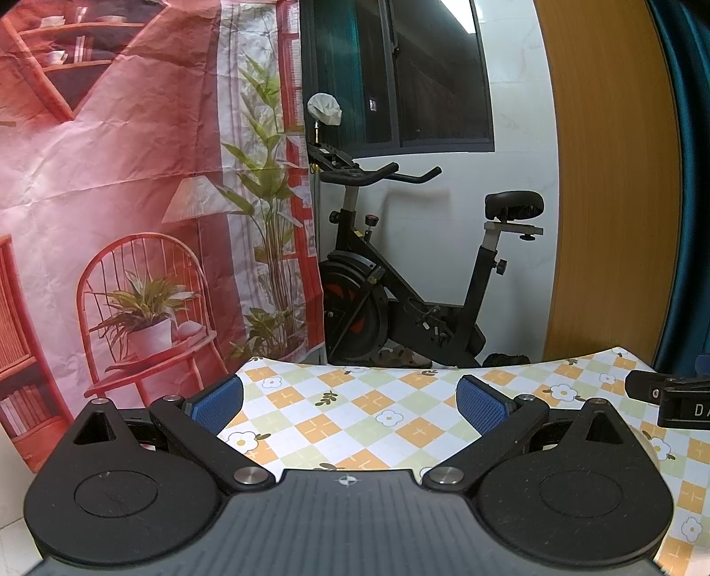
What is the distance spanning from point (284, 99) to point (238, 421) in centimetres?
108.1

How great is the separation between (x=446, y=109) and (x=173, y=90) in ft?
3.768

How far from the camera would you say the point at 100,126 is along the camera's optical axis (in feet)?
1.851

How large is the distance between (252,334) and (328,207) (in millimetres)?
859

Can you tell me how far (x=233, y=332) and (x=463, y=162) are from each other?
1.111 meters

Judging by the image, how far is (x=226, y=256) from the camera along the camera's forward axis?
3.238 feet

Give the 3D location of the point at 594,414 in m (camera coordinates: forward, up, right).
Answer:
(0.073, -0.034, 0.071)

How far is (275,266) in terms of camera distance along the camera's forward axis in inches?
45.58

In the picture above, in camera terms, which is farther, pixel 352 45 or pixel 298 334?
pixel 352 45

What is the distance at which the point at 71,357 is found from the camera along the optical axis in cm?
60.1

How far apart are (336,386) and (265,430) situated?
0.167m

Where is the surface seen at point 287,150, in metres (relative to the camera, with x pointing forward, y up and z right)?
(1.104, 0.536, -0.226)

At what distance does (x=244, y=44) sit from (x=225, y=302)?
89.8 cm

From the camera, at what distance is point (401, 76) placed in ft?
4.536

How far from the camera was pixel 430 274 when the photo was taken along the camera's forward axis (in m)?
1.496

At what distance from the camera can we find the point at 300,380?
63.8cm

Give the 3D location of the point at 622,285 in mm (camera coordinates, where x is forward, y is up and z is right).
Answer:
(564, 31, 616)

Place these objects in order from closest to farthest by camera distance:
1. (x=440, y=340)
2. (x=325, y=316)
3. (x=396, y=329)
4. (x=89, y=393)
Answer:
(x=89, y=393) → (x=440, y=340) → (x=396, y=329) → (x=325, y=316)

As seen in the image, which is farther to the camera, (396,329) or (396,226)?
(396,226)

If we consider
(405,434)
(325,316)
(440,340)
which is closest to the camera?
(405,434)

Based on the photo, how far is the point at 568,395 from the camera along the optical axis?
19.27 inches

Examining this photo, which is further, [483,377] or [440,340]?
[440,340]

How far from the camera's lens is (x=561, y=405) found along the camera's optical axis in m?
0.469
